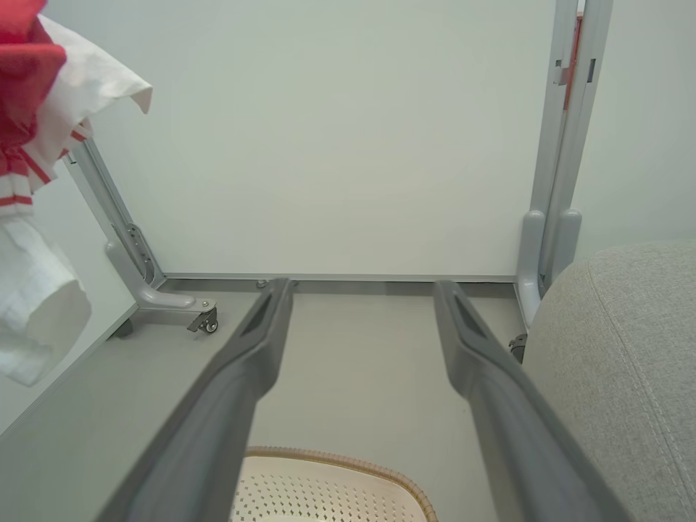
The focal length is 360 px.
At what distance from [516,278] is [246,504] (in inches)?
25.61

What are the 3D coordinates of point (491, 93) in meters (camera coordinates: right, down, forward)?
(0.246, -0.286, 0.600)

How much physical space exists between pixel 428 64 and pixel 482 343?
63.0 cm

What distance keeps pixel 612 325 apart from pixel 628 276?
2.66 inches

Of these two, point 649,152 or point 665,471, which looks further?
point 649,152

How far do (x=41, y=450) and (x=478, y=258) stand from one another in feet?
3.191

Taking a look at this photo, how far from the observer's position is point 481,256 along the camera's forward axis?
0.775m

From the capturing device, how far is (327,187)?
2.489ft

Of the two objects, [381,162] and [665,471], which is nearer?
[665,471]

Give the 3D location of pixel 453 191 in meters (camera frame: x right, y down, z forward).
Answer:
(0.211, -0.138, 0.708)

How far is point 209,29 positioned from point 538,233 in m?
0.731

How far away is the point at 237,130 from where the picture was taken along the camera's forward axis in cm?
72.9

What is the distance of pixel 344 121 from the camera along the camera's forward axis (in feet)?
2.218

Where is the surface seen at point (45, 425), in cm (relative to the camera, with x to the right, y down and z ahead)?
(-63.4, 34.6, 72.5)

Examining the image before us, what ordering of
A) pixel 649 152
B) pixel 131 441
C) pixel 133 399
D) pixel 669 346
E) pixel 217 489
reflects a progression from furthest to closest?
pixel 133 399 → pixel 131 441 → pixel 649 152 → pixel 669 346 → pixel 217 489

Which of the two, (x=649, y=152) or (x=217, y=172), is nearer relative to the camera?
(x=649, y=152)

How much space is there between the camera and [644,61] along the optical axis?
1.727 feet

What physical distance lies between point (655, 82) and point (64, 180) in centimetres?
108.1

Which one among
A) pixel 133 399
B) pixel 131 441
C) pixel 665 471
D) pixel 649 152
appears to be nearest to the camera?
pixel 665 471

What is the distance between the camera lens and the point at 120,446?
2.170 feet

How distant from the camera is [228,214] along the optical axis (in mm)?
851

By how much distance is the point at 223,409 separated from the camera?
0.069 metres

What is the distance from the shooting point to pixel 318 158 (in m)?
0.728
